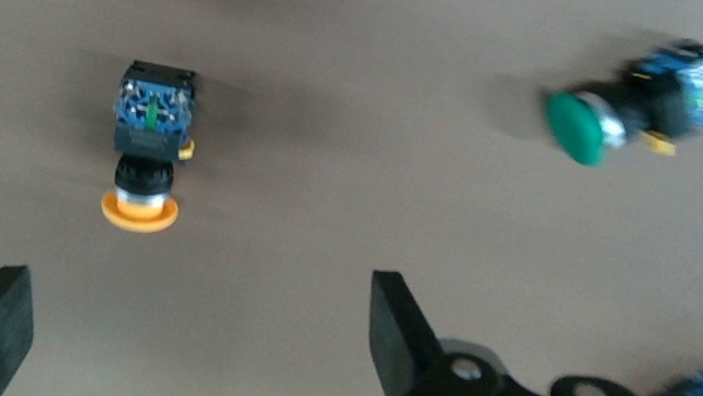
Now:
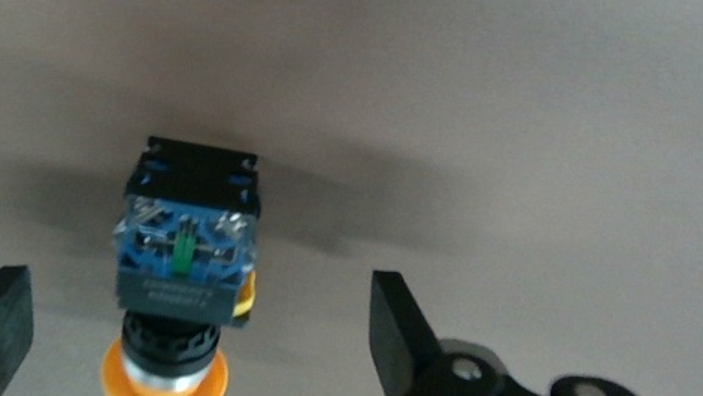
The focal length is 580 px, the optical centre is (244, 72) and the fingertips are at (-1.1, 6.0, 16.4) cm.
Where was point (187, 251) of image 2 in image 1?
[153, 114]
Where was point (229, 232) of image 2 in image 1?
[177, 103]
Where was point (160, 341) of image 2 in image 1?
[137, 173]
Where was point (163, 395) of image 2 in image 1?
[139, 209]
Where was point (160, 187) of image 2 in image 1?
[138, 75]
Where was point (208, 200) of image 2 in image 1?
[164, 81]
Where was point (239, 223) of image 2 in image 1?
[183, 98]
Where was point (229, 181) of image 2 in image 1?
[177, 76]
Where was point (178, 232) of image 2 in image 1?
[149, 102]
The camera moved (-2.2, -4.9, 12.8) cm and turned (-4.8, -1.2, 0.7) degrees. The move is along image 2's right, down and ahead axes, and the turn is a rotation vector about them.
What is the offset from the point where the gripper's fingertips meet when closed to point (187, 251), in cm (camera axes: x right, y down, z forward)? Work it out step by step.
Match in image 1: (153, 114)
Lens distortion: small
Without the rotation = (153, 114) rotated by (4.8, 1.2, -0.7) degrees = (166, 66)
Shift in y = 66 - 251 = -185 px
Pixels from centre = 66 - 72 = -6 px
Depth = (focal length × move down - pixels from centre × move ahead) / shift = (580 × (-4.9) - (-6) × 12.8) / (-185) = (-2842 - (-76.8)) / (-185) = -2765.2 / (-185) = 14.9 cm
Right of the camera = (x - centre x) × depth / focal length = (187 - 244) × 14.9 / 580 = -1.5 cm
Down from the camera = (y - centre y) × depth / focal length = (251 - 72) × 14.9 / 580 = 4.6 cm
From the fingertips = (right, down, depth) - fingertips = (-1.5, 4.6, 14.9) - (-1.1, 6.0, 16.4) = (-0.4, -1.4, -1.5) cm
Would the fingertips close on that exact spot? maybe
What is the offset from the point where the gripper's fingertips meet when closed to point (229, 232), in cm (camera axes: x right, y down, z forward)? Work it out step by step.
Match in image 1: (177, 103)
Lens distortion: small
Without the rotation = (177, 103) rotated by (4.8, 1.2, -0.7) degrees = (189, 55)
Shift in y = 55 - 232 = -177 px
Pixels from centre = 55 - 72 = -17 px
Depth = (focal length × move down - pixels from centre × move ahead) / shift = (580 × (-4.9) - (-17) × 12.8) / (-177) = (-2842 - (-217.6)) / (-177) = -2624.4 / (-177) = 14.8 cm
Right of the camera = (x - centre x) × depth / focal length = (229 - 244) × 14.8 / 580 = -0.4 cm
Down from the camera = (y - centre y) × depth / focal length = (232 - 72) × 14.8 / 580 = 4.1 cm
From the fingertips = (right, down, depth) - fingertips = (-0.4, 4.1, 14.8) - (-1.1, 6.0, 16.4) = (0.7, -1.9, -1.6) cm
Would the fingertips close on that exact spot? no
